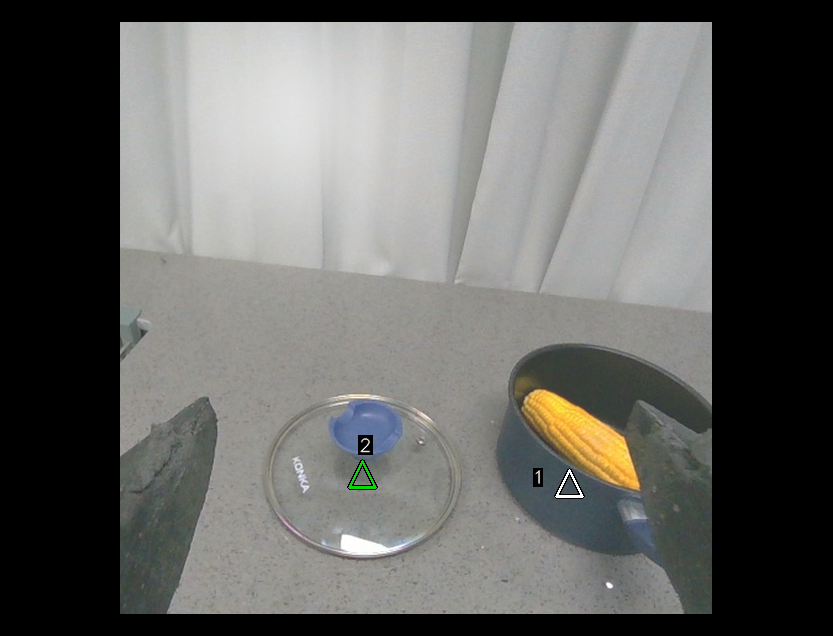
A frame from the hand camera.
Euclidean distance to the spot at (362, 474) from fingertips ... 343 mm
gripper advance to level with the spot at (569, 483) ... 168 mm
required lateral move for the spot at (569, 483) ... right
